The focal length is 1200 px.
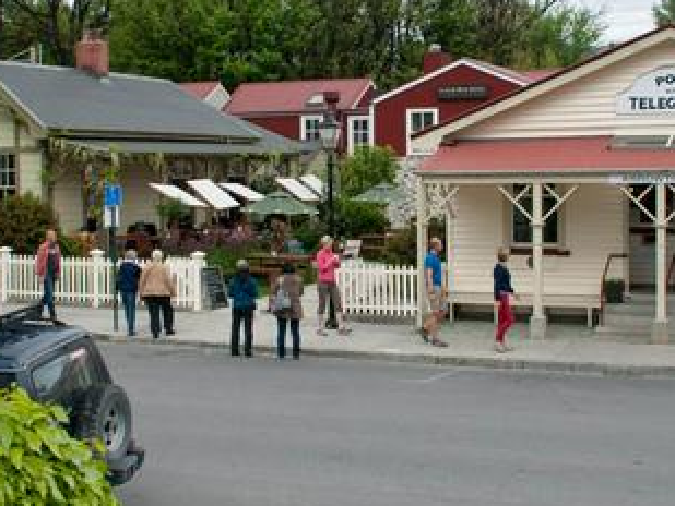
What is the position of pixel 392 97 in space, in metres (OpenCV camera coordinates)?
(2.13, -6.09, 46.42)

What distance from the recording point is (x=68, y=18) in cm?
7037

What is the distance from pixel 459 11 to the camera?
212 feet

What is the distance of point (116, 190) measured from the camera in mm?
21412

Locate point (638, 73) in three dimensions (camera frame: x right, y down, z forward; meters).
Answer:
(5.29, -3.16, 20.94)

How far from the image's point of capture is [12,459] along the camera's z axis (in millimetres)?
4688

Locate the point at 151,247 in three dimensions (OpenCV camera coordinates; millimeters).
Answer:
(-4659, -142, 30006)

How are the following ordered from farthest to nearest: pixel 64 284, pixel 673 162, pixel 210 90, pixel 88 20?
pixel 88 20 → pixel 210 90 → pixel 64 284 → pixel 673 162

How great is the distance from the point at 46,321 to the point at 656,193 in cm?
1263

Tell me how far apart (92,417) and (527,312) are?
542 inches

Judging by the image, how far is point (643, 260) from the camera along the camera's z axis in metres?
21.6

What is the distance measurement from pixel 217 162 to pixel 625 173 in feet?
61.2

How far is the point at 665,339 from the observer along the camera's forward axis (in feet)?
63.0

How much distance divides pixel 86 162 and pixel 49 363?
21.4 m

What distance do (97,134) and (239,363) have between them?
44.9 feet

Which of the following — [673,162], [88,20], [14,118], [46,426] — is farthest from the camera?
[88,20]

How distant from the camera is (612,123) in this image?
2126cm

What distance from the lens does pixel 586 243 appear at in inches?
842

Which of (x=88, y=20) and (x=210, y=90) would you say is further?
(x=88, y=20)

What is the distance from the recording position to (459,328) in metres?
21.3

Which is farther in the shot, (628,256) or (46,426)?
(628,256)

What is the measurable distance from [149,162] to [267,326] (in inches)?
438

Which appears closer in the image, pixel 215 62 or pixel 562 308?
pixel 562 308
